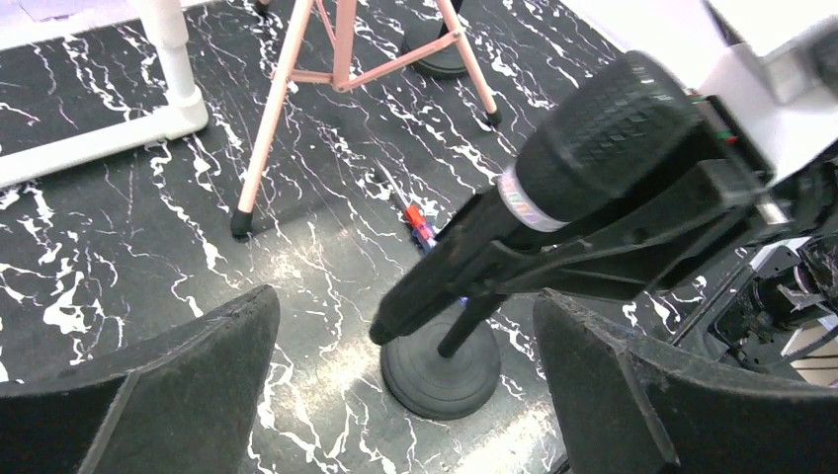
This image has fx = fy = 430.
Should the photographer's focus distance for the black microphone at (609, 133) be set nearer or farther compared with that for the tripod leg at (242, 214)?
=> Nearer
If the black microphone at (609, 133) were stacked directly on top of the tripod leg at (242, 214), which way would the black microphone at (609, 133) have to shift sideways in the image: left or right?
=> Left
Should a rope on the tripod leg at (242, 214) be pulled leftwards to centre it in the frame?
=> No
Sliding a ruler held flat across the picture from its bottom edge upward, which of the black microphone at (609, 133) or the tripod leg at (242, 214) does the ruler reach first?
=> The tripod leg
Using a heat-style depth colormap where near is light and far is dark, would the black microphone at (609, 133) or the tripod leg at (242, 214) be the lighter patch? Answer the black microphone at (609, 133) or the tripod leg at (242, 214).
=> The black microphone
Rotating the image by a half turn, which half holds the black microphone at (609, 133), right or left?
=> Left
